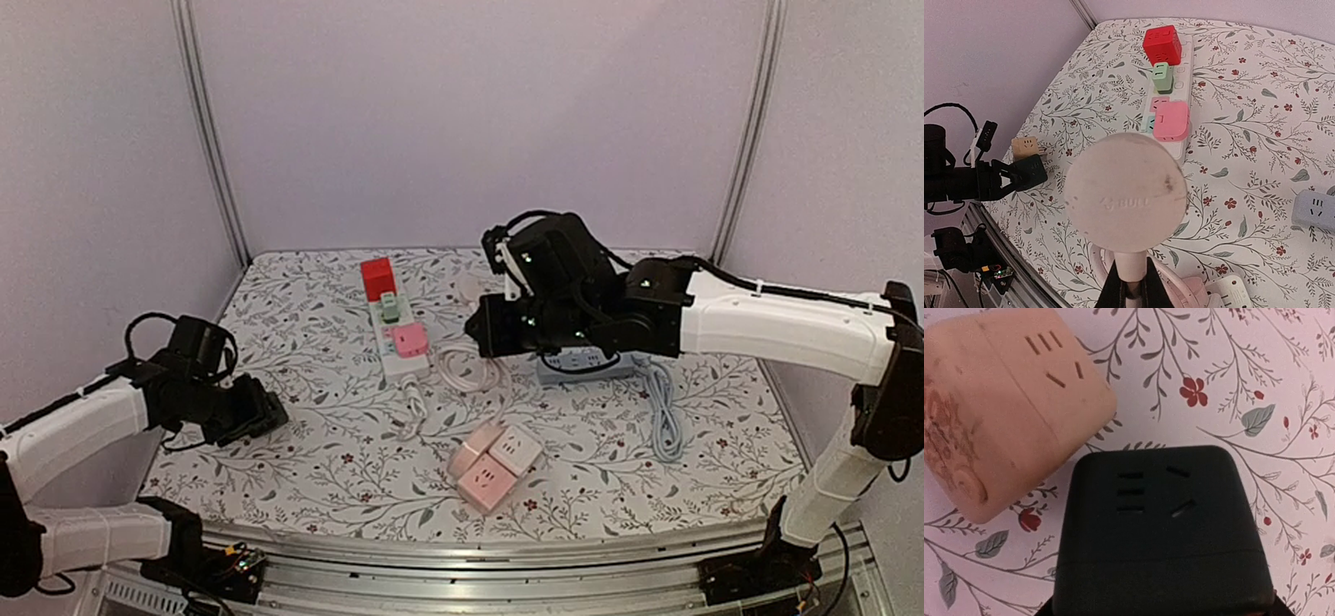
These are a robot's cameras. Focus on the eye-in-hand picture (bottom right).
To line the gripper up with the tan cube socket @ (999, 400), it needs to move 4 centimetres left.
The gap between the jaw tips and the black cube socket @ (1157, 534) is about 4 centimetres.
